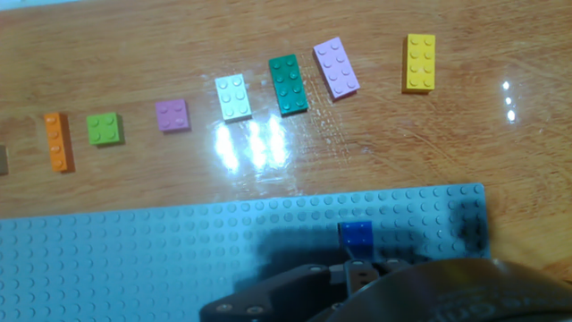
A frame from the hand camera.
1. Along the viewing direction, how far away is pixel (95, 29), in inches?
9.3in.
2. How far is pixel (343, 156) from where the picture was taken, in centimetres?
23.8cm.
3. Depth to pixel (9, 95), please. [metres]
0.229m.
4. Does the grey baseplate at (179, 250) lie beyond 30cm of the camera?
No.
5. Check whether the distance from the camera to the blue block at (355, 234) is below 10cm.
No.
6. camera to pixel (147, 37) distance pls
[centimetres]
23.6cm.
